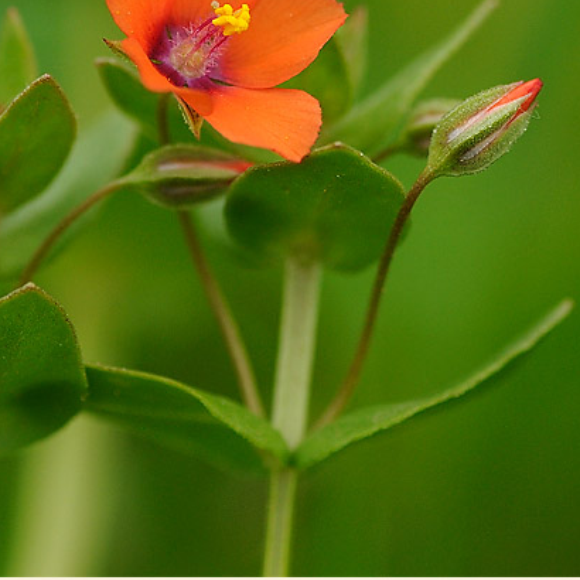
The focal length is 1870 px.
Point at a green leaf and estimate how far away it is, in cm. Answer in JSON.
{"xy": [418, 406], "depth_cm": 9.0}
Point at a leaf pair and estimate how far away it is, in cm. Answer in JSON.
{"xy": [255, 433], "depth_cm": 9.0}
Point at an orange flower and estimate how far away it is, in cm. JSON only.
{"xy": [221, 26], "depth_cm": 9.1}
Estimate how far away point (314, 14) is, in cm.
9.0
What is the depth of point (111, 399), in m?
0.094
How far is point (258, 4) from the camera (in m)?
0.091
